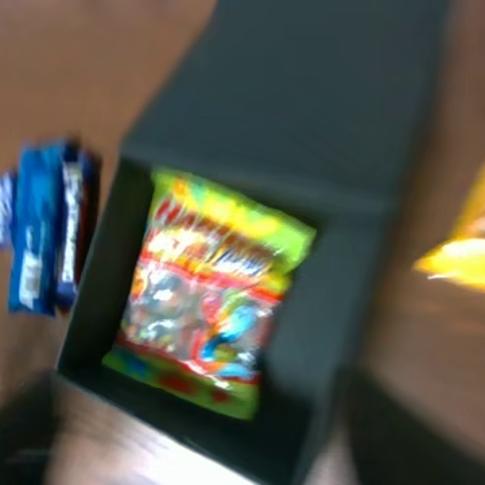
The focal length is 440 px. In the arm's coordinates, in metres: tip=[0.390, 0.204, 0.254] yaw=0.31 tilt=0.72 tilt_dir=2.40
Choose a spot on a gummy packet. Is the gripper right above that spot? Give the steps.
Gummy packet: at (227, 247)
Spot straight below the gripper: (333, 343)
Offset right in the picture ≈ -0.075 m
Offset up in the picture ≈ 0.074 m
Picture right, in the arm's axes = (cos(yaw), sin(yaw)) = (cos(0.31), sin(0.31)) = (0.952, 0.305)
Picture up, in the arm's axes = (-sin(yaw), cos(yaw)) = (-0.305, 0.952)
Move = offset right × picture right + offset up × picture up = -0.075 × (0.952, 0.305) + 0.074 × (-0.305, 0.952) = (-0.094, 0.048) m
New position = tip + move = (0.390, 0.204) + (-0.094, 0.048) = (0.296, 0.252) m
Length of the move = √((-0.094)² + 0.048²) = 0.106 m
Lined up (within 0.02 m)? 0.106 ≥ 0.02, so no
